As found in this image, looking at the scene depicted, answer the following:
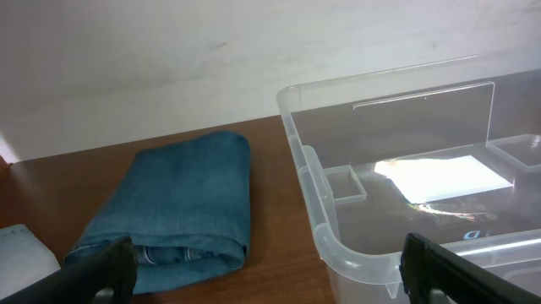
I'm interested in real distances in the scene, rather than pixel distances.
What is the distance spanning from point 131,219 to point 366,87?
12.76 inches

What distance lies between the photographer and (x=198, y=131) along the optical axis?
62.8 centimetres

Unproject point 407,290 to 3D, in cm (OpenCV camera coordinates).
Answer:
(4.6, 4.6, 9.2)

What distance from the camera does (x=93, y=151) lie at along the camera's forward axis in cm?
62.2

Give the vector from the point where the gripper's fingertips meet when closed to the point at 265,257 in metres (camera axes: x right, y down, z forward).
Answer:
(-0.005, 0.080, 0.202)

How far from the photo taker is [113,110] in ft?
1.962

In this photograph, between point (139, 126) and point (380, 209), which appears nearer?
point (380, 209)

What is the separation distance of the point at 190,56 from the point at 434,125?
45.7 cm

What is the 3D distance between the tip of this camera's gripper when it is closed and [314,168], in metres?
0.124

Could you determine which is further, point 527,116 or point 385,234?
point 527,116

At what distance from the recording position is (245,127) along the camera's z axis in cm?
59.9

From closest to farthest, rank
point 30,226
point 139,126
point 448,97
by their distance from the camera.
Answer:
point 448,97
point 30,226
point 139,126

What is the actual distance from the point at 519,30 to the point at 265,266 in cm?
71.9

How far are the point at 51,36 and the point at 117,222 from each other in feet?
1.481

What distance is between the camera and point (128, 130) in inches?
24.50

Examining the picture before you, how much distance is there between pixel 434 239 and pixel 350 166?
15.3 cm

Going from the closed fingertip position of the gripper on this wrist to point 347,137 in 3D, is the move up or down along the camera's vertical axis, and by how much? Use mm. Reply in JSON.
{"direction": "up", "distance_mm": 56}

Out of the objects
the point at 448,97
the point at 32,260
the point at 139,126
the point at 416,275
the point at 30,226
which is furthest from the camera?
the point at 139,126

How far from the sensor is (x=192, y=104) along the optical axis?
0.605 metres

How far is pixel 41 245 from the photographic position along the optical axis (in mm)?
314

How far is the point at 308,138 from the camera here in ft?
1.258

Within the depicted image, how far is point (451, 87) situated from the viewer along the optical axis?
1.182 feet

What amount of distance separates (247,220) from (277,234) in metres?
0.041

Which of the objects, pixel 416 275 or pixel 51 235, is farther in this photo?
pixel 51 235

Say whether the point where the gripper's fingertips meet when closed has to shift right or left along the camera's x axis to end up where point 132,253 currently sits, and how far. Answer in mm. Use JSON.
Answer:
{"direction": "left", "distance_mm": 46}

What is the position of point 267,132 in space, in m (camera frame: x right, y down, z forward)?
(-0.008, -0.043, 0.565)

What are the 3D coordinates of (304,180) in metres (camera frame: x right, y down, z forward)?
(0.023, 0.019, 0.189)
